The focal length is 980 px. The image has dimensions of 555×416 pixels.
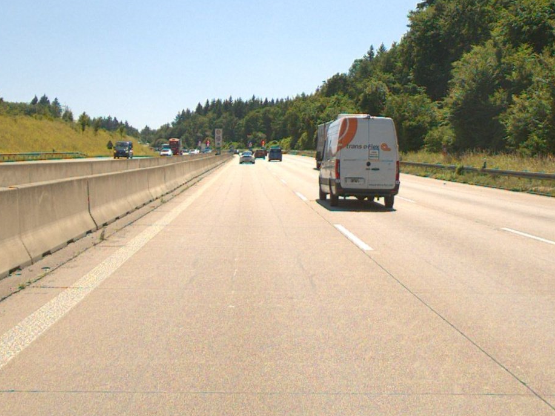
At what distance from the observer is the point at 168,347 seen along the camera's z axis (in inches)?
319

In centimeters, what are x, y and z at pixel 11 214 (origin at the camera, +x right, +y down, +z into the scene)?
(-348, 8, 1290)

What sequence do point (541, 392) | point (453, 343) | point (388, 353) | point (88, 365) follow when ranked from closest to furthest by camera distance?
1. point (541, 392)
2. point (88, 365)
3. point (388, 353)
4. point (453, 343)

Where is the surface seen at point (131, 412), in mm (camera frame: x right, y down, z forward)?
(-895, 1197, 6109)

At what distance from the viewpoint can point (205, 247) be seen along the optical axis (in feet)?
55.4

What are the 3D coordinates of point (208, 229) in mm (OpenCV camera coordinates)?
(-1472, 436, 21004)

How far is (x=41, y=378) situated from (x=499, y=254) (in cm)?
1077

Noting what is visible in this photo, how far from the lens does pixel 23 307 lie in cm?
1032

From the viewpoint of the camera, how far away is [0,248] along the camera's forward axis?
40.2 ft

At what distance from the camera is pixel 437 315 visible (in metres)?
10.0

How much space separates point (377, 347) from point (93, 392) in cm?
265

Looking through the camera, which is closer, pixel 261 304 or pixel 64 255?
pixel 261 304

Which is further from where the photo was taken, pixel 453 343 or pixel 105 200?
pixel 105 200

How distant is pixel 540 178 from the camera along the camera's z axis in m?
47.4

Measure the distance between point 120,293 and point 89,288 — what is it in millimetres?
631

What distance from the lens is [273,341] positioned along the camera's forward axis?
853cm

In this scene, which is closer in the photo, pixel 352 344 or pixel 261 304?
pixel 352 344

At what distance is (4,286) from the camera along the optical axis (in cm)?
1183

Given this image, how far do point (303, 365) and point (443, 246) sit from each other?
10.6 metres

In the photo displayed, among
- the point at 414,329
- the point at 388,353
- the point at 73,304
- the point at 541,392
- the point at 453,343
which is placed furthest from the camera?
the point at 73,304

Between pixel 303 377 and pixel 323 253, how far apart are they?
354 inches

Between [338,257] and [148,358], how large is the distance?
26.4 feet

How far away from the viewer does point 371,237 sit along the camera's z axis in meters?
19.5
